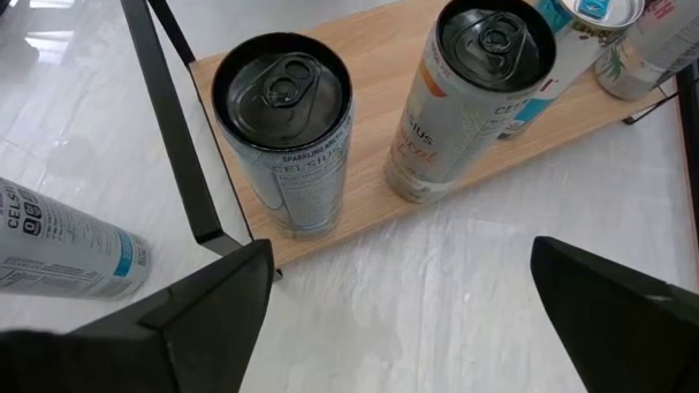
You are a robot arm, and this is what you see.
Align with the can near (70, 256): left or right? Answer: left
How far is the canned beverage near (282, 95) laterally from where the fingertips are? Answer: 44 millimeters left
Robot, how far up or down in your own frame do you need to shift to line up with the canned beverage near (282, 95)? Answer: 43 millimeters up
